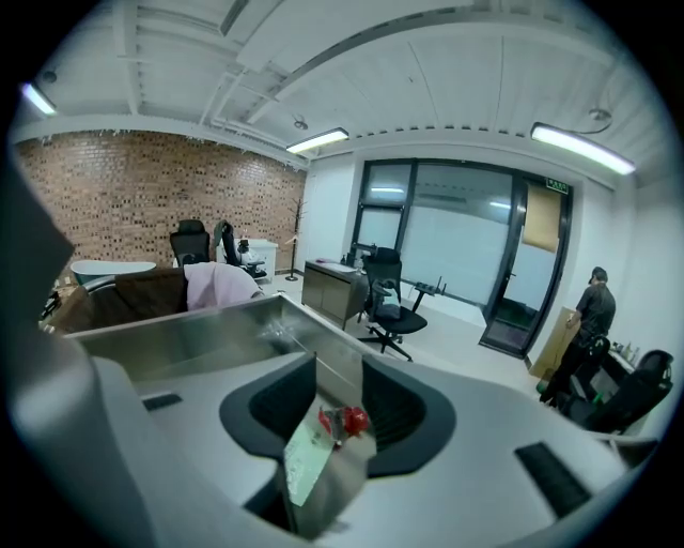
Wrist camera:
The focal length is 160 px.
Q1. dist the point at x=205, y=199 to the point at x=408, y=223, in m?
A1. Roughly 3.56 m

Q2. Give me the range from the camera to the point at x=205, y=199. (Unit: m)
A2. Roughly 2.16 m

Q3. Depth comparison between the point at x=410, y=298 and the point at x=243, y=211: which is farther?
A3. The point at x=243, y=211

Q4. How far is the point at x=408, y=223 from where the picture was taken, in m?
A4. Roughly 2.59 m

